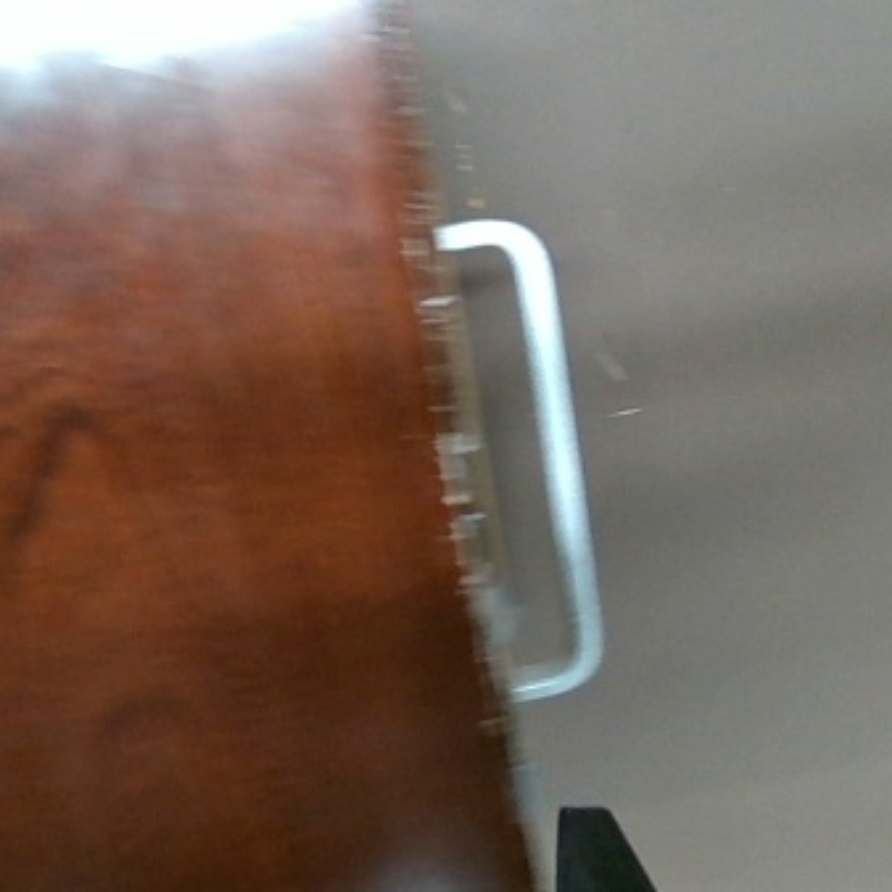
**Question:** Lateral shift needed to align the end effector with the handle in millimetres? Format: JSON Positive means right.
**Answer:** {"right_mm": 95}

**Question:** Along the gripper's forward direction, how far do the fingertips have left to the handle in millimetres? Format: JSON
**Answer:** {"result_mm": 270}

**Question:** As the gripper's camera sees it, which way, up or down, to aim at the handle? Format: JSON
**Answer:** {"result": "up"}

